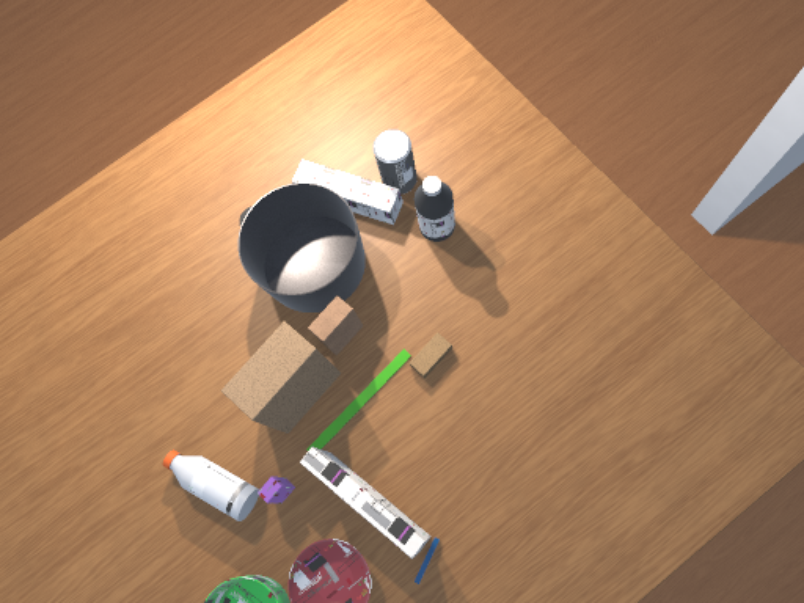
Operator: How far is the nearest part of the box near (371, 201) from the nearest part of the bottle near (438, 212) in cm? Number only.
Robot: 4
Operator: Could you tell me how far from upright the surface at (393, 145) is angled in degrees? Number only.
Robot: 90
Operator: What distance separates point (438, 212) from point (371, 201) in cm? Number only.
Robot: 15
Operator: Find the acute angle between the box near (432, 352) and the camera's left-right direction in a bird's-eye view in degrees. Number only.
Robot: 47
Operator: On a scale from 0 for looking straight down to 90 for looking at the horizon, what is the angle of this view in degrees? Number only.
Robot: 19
